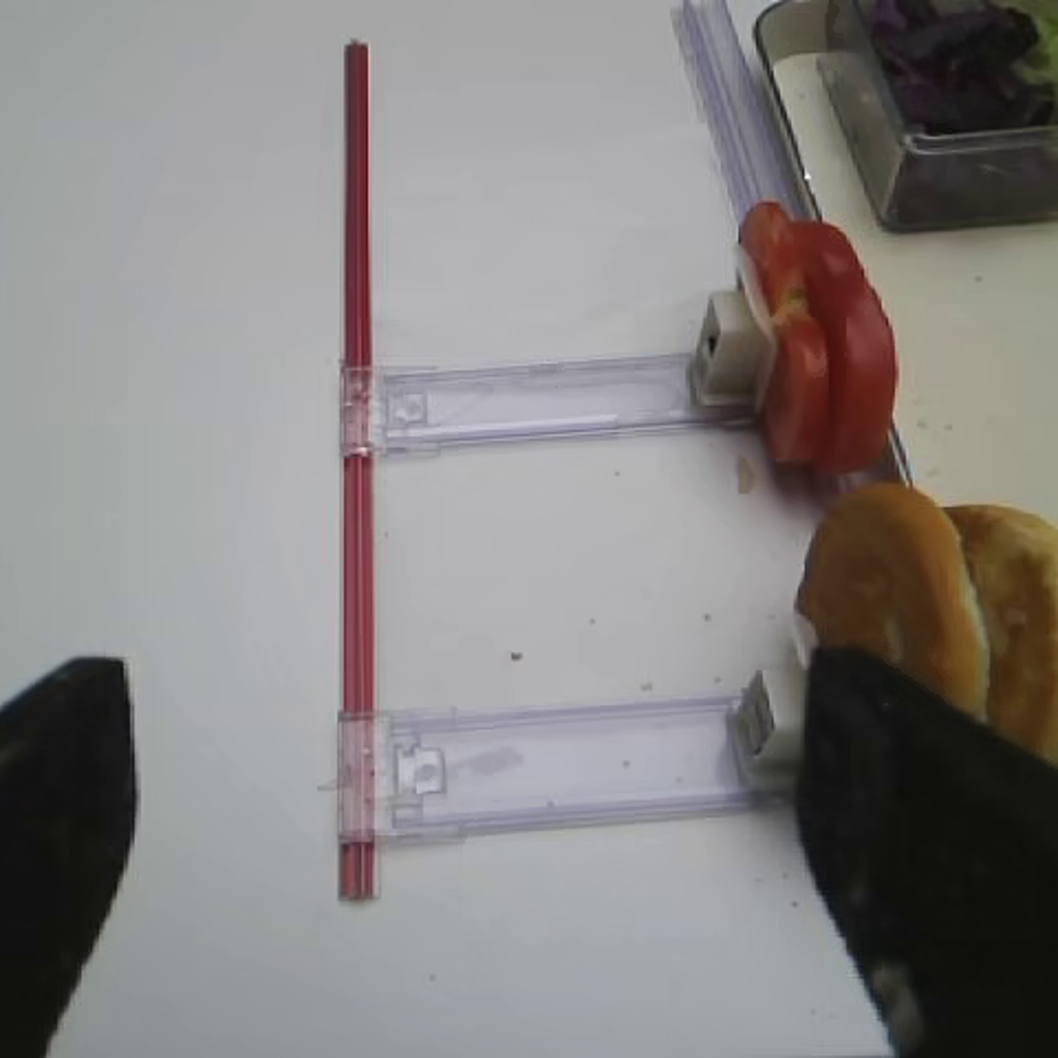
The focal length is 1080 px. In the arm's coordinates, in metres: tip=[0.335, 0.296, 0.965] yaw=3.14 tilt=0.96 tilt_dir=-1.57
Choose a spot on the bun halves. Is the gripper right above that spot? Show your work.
Bun halves: at (955, 618)
Spot straight below the gripper: (471, 1003)
Offset right in the picture ≈ 0.114 m
Offset up in the picture ≈ 0.067 m
Picture right, in the arm's axes = (cos(yaw), sin(yaw)) = (cos(3.14), sin(3.14)) = (-1.000, 0.002)
Picture up, in the arm's axes = (-sin(yaw), cos(yaw)) = (-0.002, -1.000)
Move = offset right × picture right + offset up × picture up = 0.114 × (-1.000, 0.002) + 0.067 × (-0.002, -1.000) = (-0.114, -0.067) m
Target = tip + move = (0.335, 0.296) + (-0.114, -0.067) = (0.221, 0.229) m
Distance to move = √((-0.114)² + (-0.067)²) = 0.132 m
Lined up (within 0.02 m)? 0.132 ≥ 0.02, so no
